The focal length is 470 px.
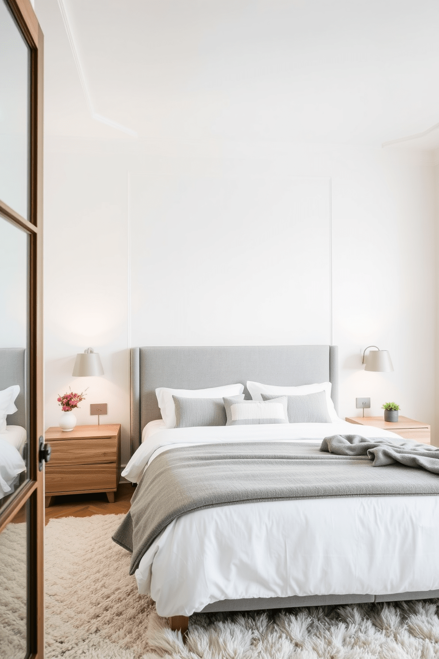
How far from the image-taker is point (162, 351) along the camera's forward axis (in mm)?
3877

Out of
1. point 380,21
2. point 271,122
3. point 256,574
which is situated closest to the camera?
point 256,574

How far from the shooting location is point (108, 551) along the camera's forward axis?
268 cm

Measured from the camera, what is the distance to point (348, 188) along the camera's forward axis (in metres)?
4.28

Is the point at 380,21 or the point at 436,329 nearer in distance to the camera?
the point at 380,21

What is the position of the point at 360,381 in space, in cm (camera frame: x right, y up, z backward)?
(130, -48, -428)

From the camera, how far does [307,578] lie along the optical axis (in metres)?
1.91

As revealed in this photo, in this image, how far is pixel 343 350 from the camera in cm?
425

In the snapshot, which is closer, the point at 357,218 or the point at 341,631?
the point at 341,631

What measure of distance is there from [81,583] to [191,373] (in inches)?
73.5

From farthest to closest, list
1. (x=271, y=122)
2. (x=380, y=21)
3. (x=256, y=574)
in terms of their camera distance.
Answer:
(x=271, y=122), (x=380, y=21), (x=256, y=574)

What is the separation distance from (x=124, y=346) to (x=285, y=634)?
254cm

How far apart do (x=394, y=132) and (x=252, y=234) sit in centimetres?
147

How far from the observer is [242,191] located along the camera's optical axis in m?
4.15

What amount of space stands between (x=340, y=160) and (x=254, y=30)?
6.33ft

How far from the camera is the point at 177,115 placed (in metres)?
3.60

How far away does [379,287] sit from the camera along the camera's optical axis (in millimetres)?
4312

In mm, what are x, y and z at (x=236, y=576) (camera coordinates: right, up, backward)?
(68, -992, -1870)

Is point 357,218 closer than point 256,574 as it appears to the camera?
No

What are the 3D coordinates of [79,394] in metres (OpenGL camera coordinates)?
(-1.16, -0.54, -3.86)

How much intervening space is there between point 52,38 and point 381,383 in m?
3.65

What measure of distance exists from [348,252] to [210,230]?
129cm

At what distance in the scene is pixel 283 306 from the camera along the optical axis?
165 inches
